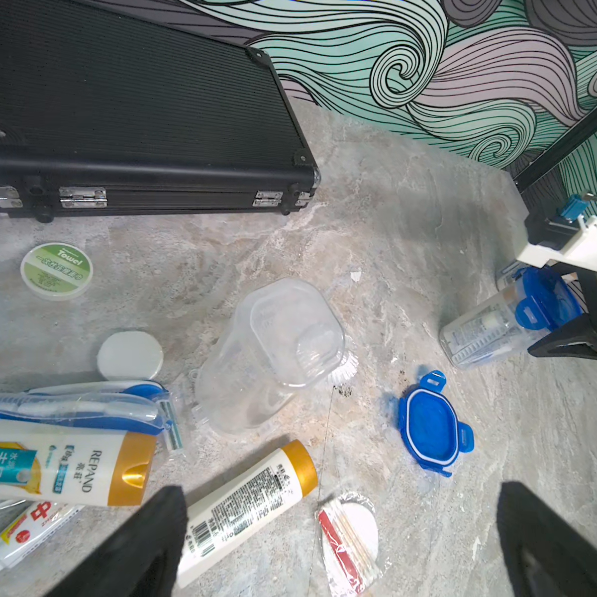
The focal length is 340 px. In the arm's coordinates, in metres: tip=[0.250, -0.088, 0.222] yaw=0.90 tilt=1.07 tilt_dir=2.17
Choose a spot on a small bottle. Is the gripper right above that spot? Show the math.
Small bottle: at (247, 496)
Where the gripper would land: (215, 506)
Offset right in the image ~ 0.023 m
Offset up in the image ~ 0.007 m
Image right, in the arm's axes = (cos(yaw), sin(yaw)) = (cos(0.90), sin(0.90)) = (0.622, 0.783)
Image up, in the arm's axes = (-sin(yaw), cos(yaw)) = (-0.783, 0.622)
Move = offset right * image right + offset up * image up = 0.023 * (0.622, 0.783) + 0.007 * (-0.783, 0.622) = (0.009, 0.022) m
Target = tip + move = (0.250, -0.088) + (0.009, 0.022) = (0.259, -0.066) m
Distance to move = sqrt(0.009**2 + 0.022**2) = 0.024 m
Lined up (within 0.02 m)? 0.024 >= 0.02, so no
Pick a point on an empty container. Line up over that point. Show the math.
Empty container: at (272, 351)
Where the gripper would land: (215, 506)
Offset right in the image ~ 0.000 m
Offset up in the image ~ 0.073 m
Image right, in the arm's axes = (cos(yaw), sin(yaw)) = (cos(0.90), sin(0.90)) = (0.622, 0.783)
Image up, in the arm's axes = (-sin(yaw), cos(yaw)) = (-0.783, 0.622)
Move = offset right * image right + offset up * image up = 0.000 * (0.622, 0.783) + 0.073 * (-0.783, 0.622) = (-0.057, 0.045) m
Target = tip + move = (0.250, -0.088) + (-0.057, 0.045) = (0.193, -0.043) m
Distance to move = sqrt((-0.057)**2 + 0.045**2) = 0.073 m
Lined up to begin with (within 0.02 m)? 0.073 >= 0.02, so no
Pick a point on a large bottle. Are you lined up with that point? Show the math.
Large bottle: at (25, 464)
Where the gripper would land: (215, 506)
Offset right in the image ~ -0.115 m
Offset up in the image ~ 0.020 m
Image right, in the arm's axes = (cos(yaw), sin(yaw)) = (cos(0.90), sin(0.90)) = (0.622, 0.783)
Image up, in the arm's axes = (-sin(yaw), cos(yaw)) = (-0.783, 0.622)
Move = offset right * image right + offset up * image up = -0.115 * (0.622, 0.783) + 0.020 * (-0.783, 0.622) = (-0.087, -0.078) m
Target = tip + move = (0.250, -0.088) + (-0.087, -0.078) = (0.163, -0.166) m
Distance to move = sqrt((-0.087)**2 + (-0.078)**2) = 0.117 m
Lined up (within 0.02 m)? 0.117 >= 0.02, so no
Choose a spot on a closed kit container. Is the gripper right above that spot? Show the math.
Closed kit container: at (484, 328)
Where the gripper would land: (215, 506)
Offset right in the image ~ 0.274 m
Offset up in the image ~ 0.174 m
Image right, in the arm's axes = (cos(yaw), sin(yaw)) = (cos(0.90), sin(0.90)) = (0.622, 0.783)
Image up, in the arm's axes = (-sin(yaw), cos(yaw)) = (-0.783, 0.622)
Move = offset right * image right + offset up * image up = 0.274 * (0.622, 0.783) + 0.174 * (-0.783, 0.622) = (0.034, 0.323) m
Target = tip + move = (0.250, -0.088) + (0.034, 0.323) = (0.284, 0.235) m
Distance to move = sqrt(0.034**2 + 0.323**2) = 0.325 m
Lined up (within 0.02 m)? 0.325 >= 0.02, so no
